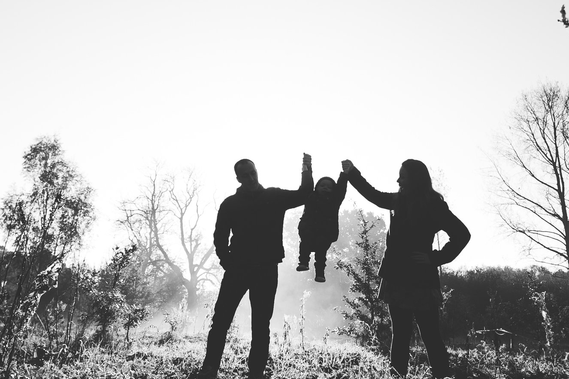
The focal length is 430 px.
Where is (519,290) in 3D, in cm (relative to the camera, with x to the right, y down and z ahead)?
(981, 408, 1744)

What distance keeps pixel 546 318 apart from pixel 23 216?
7290 mm

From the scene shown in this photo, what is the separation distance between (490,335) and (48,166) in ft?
92.4

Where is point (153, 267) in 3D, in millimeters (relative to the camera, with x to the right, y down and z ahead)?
(-9816, 5760, 34148)

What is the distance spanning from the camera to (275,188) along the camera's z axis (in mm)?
4642

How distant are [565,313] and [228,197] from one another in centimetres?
787

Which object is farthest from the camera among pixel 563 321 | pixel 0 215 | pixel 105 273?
pixel 0 215

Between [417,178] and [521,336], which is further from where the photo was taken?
[521,336]

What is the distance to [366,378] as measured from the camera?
153 inches

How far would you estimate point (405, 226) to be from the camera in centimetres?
425

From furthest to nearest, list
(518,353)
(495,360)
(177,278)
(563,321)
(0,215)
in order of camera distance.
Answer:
(177,278) → (0,215) → (563,321) → (518,353) → (495,360)

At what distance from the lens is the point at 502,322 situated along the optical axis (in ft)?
38.9

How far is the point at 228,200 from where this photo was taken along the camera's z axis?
15.4ft

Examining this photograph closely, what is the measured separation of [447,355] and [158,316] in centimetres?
2416

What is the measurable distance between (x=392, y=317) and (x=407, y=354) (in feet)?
1.17

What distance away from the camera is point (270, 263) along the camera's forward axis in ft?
14.6

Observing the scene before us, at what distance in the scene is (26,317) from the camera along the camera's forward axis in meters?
4.63

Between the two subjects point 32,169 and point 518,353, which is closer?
point 518,353

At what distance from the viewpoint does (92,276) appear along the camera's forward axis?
9688mm

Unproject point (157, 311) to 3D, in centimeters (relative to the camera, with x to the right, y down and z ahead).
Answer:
(-655, 627, 2374)

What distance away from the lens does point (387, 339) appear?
8733 millimetres

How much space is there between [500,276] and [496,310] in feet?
23.1

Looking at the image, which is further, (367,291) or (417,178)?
(367,291)
